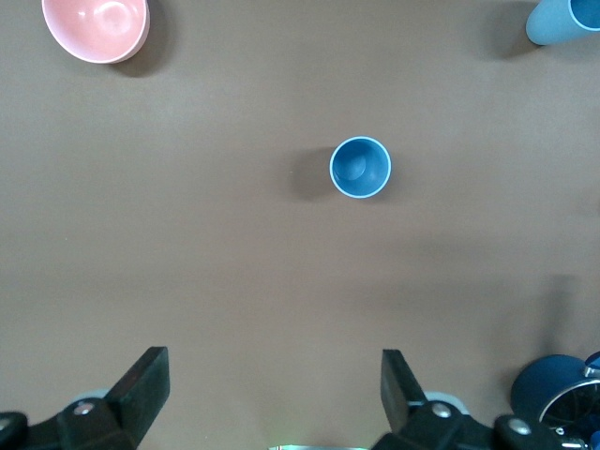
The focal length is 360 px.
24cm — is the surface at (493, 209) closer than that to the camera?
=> No
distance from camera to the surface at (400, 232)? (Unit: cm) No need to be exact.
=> About 59cm
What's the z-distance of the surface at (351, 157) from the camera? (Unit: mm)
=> About 557mm
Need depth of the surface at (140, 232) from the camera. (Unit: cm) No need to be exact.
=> About 59cm
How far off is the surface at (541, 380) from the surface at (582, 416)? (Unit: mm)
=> About 75mm
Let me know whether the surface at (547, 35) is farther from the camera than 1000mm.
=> No
